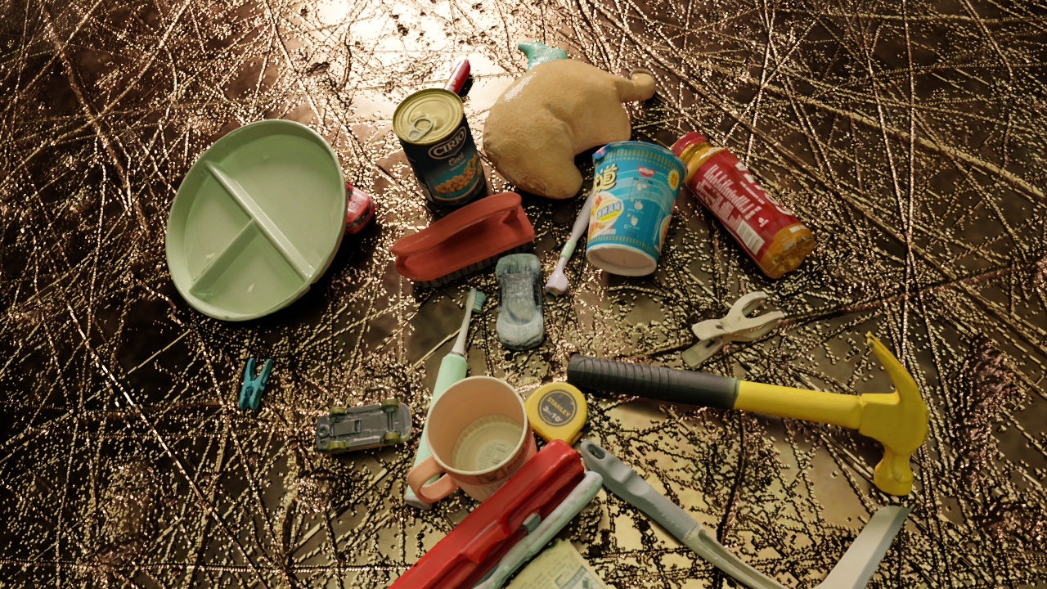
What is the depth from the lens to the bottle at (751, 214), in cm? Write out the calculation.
Edge pixels: (676, 140), (800, 264)
True span across the view ≈ 17.7 cm
Span in the image = sqrt((800 - 676)^2 + (264 - 140)^2) = 175 px
Focal length ≈ 750 px
Distance = focal length * true span / span in the image = 750 * 17.7 / 175 = 75.9 cm
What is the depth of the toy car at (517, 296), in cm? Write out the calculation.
Edge pixels: (516, 253), (521, 350)
True span across the view ≈ 9.8 cm
Span in the image = sqrt((521 - 516)^2 + (350 - 253)^2) = 97 px
Distance = focal length * true span / span in the image = 750 * 9.8 / 97 = 75.8 cm
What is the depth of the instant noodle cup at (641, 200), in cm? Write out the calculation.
Edge pixels: (634, 140), (634, 276)
True span across the view ≈ 13.6 cm
Span in the image = 276 - 140 = 136 px
Distance = focal length * true span / span in the image = 750 * 13.6 / 136 = 75.0 cm
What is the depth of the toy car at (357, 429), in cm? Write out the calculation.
Edge pixels: (315, 433), (412, 420)
True span across the view ≈ 9.1 cm
Span in the image = sqrt((412 - 315)^2 + (433 - 420)^2) = 98 px
Distance = focal length * true span / span in the image = 750 * 9.1 / 98 = 69.6 cm
